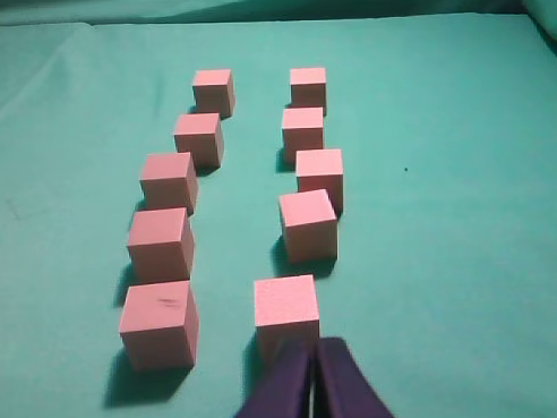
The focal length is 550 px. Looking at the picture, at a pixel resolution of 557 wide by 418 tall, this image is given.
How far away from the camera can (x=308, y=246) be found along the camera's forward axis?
0.31m

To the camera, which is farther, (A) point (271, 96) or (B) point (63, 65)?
(B) point (63, 65)

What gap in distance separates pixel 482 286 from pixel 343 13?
0.47 metres

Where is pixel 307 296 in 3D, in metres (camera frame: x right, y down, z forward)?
(0.014, 0.041, 0.259)

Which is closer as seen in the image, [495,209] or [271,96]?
[495,209]

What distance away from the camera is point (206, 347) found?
27.7 centimetres

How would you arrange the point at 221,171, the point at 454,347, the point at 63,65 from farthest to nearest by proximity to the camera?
the point at 63,65 > the point at 221,171 > the point at 454,347

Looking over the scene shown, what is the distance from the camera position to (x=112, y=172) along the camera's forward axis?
1.340 ft

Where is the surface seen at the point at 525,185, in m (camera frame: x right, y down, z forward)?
(0.164, -0.016, 0.362)

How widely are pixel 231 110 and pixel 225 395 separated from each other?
0.28m

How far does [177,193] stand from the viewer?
1.180 feet

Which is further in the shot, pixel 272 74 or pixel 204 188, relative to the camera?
pixel 272 74

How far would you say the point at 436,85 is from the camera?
1.605 ft

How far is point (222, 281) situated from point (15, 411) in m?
0.11

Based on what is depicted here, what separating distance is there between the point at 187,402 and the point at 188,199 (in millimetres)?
143

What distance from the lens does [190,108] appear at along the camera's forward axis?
48.8 cm

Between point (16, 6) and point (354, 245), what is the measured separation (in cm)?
61.6

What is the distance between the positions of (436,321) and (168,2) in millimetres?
556

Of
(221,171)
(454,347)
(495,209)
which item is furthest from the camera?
(221,171)

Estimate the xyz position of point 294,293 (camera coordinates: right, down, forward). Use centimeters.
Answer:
(0.8, 4.0, 26.1)

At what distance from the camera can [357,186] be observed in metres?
0.37

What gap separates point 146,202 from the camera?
364 millimetres

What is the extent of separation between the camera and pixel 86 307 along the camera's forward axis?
1.002 ft
